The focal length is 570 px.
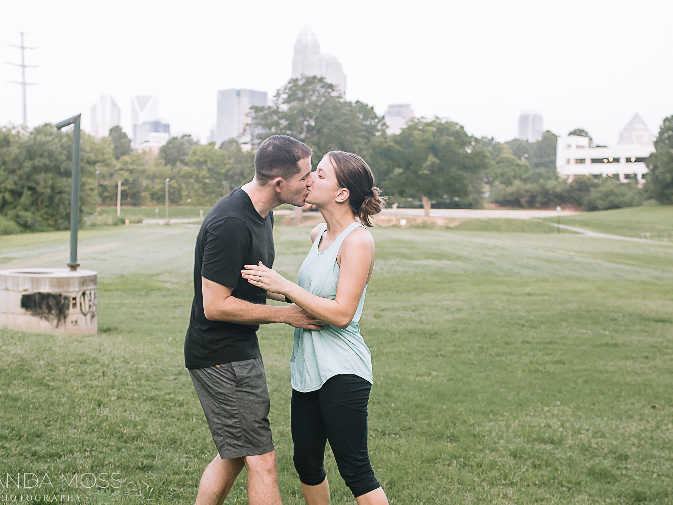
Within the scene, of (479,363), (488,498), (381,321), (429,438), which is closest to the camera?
(488,498)

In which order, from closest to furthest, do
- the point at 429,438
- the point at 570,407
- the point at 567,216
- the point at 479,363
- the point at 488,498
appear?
1. the point at 488,498
2. the point at 429,438
3. the point at 570,407
4. the point at 479,363
5. the point at 567,216

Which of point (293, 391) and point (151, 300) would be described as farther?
point (151, 300)

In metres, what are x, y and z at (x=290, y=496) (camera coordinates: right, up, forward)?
(-0.31, -1.65, 3.85)

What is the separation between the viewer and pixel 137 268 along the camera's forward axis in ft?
66.7

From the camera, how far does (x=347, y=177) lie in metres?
2.79

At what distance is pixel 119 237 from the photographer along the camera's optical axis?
36.2 meters

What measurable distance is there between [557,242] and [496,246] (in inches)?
329

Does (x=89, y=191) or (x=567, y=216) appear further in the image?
(x=567, y=216)

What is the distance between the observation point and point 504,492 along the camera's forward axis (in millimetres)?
4054

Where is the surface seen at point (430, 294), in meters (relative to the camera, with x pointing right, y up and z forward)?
(2.65, -1.17, 16.06)

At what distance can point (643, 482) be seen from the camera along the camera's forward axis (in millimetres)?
4397

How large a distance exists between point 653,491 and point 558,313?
913 cm

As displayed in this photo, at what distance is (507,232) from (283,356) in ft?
153

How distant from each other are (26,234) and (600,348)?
40435mm

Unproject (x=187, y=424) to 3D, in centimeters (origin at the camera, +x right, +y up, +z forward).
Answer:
(-128, -148, 489)

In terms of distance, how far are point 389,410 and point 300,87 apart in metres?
59.7

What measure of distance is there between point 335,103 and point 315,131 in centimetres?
357

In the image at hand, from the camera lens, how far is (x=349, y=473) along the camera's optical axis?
2704 millimetres

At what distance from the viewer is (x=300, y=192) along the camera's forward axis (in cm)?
286

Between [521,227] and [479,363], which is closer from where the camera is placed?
[479,363]

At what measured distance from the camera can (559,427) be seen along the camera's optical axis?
554 centimetres

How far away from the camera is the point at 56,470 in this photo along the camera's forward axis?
151 inches
